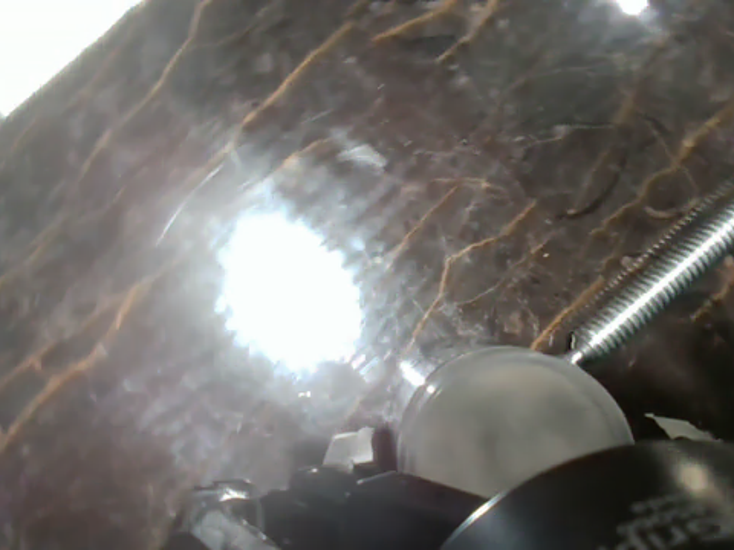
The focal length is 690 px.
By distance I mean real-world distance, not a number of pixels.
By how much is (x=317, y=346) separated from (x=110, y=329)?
81 mm

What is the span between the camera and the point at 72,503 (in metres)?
0.27

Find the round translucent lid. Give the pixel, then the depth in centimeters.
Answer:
(509, 416), 19.5 centimeters

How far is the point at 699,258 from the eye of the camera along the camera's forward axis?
26.0 cm

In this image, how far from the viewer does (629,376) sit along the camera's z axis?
0.902ft

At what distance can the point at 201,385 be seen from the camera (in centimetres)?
27.3

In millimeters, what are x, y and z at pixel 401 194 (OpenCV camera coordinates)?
(14, -33, 282)

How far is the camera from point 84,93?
28.4cm

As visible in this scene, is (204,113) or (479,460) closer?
(479,460)

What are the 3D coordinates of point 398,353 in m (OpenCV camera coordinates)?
(0.013, 0.031, 0.275)

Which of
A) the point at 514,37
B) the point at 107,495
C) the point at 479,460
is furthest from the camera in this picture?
the point at 514,37

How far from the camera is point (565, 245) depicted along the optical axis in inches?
11.04

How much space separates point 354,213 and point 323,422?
0.08m

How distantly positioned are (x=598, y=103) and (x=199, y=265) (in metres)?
0.18

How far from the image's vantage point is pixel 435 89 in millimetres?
286

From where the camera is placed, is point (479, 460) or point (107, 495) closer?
point (479, 460)

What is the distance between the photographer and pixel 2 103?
11.15 inches

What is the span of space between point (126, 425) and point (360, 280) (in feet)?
0.35
